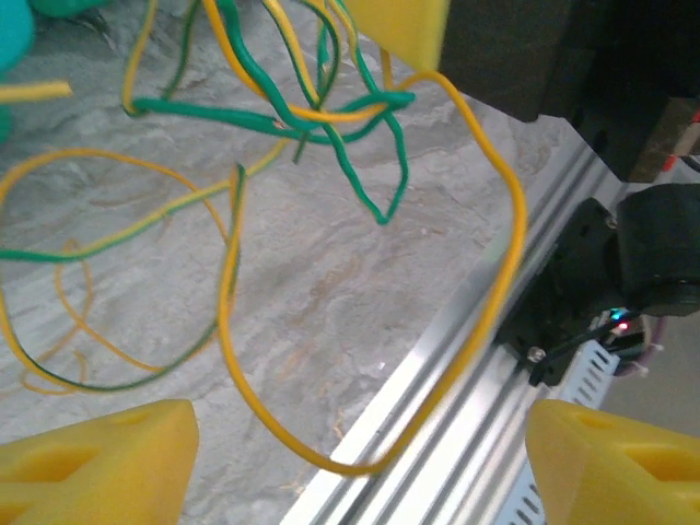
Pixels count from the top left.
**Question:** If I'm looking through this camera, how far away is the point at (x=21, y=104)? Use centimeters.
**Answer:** approx. 29.1 cm

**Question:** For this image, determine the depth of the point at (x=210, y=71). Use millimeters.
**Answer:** approx. 345 mm

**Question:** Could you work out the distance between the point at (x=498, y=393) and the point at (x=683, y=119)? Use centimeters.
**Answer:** approx. 29.2 cm

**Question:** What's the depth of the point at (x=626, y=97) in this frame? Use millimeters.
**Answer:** approx. 112 mm

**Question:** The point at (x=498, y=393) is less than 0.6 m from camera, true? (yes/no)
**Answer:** yes

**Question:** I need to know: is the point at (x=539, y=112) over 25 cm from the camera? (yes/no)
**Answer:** no

